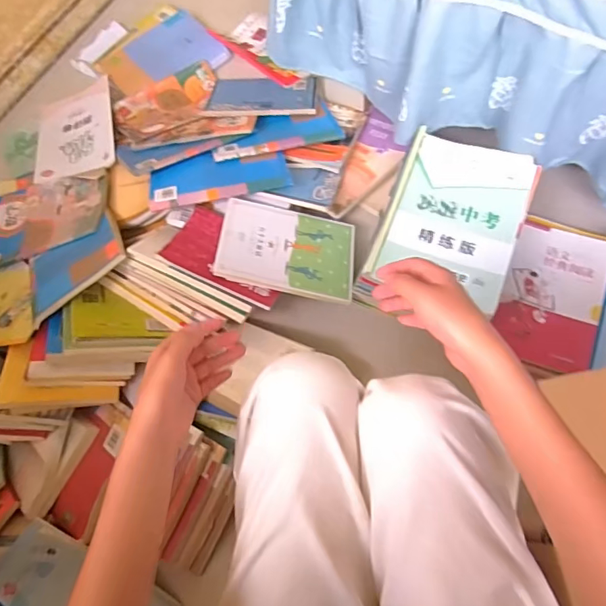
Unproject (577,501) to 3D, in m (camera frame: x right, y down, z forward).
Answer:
(0.182, 0.132, 0.313)

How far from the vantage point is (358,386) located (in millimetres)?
461

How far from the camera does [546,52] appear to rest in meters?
0.656

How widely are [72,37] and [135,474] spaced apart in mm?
1263

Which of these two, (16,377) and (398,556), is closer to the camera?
(398,556)

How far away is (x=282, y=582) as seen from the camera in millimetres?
397

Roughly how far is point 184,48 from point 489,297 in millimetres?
918

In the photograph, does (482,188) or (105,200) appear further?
(105,200)

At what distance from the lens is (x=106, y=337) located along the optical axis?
0.726m

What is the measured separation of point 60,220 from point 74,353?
37.6 centimetres

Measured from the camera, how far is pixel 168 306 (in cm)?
80.4

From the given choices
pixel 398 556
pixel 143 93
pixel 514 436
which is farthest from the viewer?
pixel 143 93

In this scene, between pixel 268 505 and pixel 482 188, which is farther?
pixel 482 188

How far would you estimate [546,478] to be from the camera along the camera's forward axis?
33.0cm

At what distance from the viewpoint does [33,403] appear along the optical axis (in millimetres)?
719

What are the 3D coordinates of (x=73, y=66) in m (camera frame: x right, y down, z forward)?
(-0.566, -0.584, 1.169)

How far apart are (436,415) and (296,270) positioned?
455mm

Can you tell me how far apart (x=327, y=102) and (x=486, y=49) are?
41.0cm

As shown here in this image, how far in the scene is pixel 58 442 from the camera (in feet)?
2.429

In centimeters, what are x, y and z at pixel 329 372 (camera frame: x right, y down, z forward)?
(2.4, 6.4, 43.4)

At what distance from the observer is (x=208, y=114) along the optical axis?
1018mm

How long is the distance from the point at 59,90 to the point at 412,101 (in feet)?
2.937

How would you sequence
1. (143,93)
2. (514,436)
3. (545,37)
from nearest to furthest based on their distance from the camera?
(514,436) < (545,37) < (143,93)
